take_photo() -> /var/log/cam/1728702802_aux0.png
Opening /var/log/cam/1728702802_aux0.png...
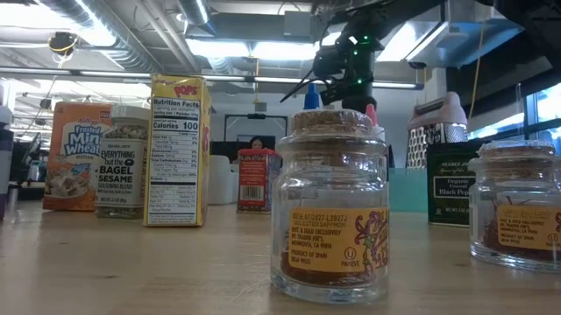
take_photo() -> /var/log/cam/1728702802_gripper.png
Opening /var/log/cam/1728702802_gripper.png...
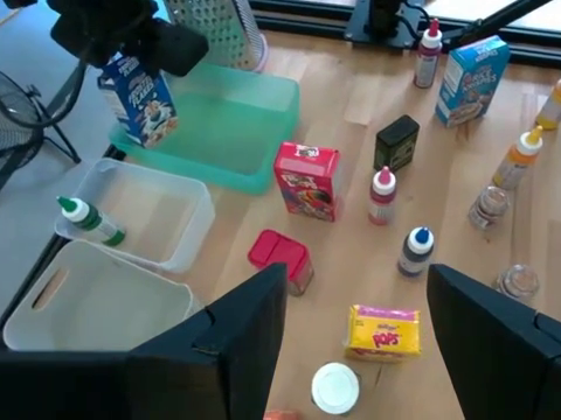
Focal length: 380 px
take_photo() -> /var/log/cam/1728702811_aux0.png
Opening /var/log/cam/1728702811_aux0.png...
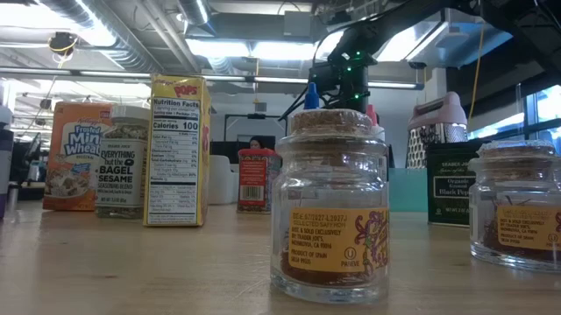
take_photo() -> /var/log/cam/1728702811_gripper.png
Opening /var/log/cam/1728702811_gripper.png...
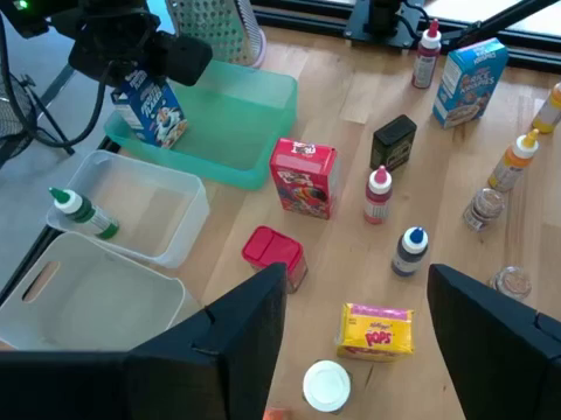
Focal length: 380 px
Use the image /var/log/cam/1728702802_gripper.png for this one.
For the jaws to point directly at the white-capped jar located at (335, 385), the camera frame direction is down.
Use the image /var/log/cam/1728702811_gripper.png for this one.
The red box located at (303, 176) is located 0.36 meters from the end effector's fingertips.
